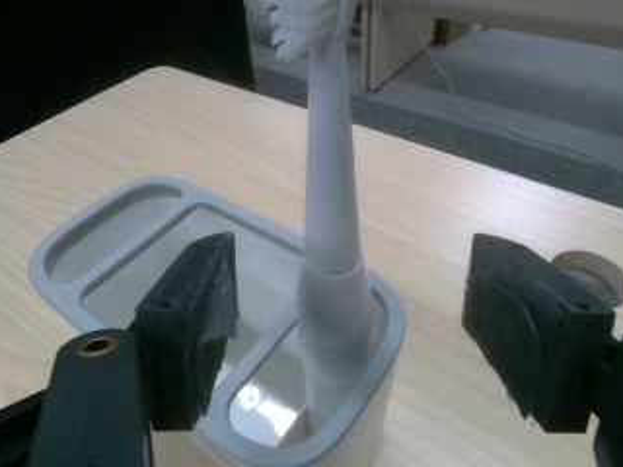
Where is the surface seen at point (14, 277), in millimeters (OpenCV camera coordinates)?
(-224, 33, 318)

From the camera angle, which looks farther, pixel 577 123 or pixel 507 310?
pixel 577 123

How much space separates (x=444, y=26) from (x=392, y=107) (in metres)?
0.61

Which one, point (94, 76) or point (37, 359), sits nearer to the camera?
point (37, 359)

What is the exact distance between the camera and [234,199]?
0.37 m

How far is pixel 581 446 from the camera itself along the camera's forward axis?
21.5cm

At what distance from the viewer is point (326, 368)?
0.446 feet

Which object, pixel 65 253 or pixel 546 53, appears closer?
pixel 65 253

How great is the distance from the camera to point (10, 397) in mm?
252

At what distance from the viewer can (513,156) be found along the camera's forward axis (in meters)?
1.45

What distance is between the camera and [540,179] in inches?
53.61

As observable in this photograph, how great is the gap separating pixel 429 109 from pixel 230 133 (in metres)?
1.41

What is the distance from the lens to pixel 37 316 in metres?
0.29

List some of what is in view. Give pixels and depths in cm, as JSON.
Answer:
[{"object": "toothbrush", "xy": [333, 195], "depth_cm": 9.7}]

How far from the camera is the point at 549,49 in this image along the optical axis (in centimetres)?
195.1

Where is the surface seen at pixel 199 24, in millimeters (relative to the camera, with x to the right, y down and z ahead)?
(-340, -635, 1278)

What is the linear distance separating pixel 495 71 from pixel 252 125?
5.778ft

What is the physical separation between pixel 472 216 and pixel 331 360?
9.45 inches
